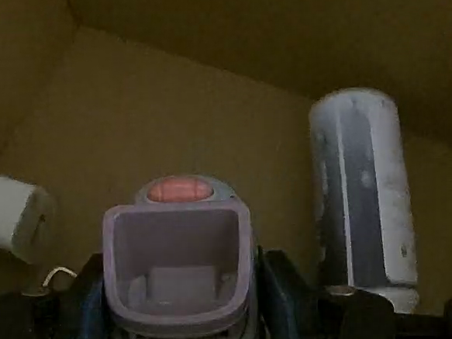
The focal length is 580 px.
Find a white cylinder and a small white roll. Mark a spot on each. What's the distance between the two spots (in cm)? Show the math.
White cylinder: at (362, 188), depth ≈ 17.7 cm
Small white roll: at (5, 223), depth ≈ 20.3 cm
Difference in the image plane ≈ 12.3 cm
Depth difference = 20.3 - 17.7 = 2.6 cm
Straight-line distance = sqrt(difference in the image plane^2 + depth difference^2) = sqrt(12.3^2 + 2.6^2) = 12.6 cm
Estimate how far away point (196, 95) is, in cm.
24.2
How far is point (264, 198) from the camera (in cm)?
21.6
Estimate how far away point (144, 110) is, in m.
0.244
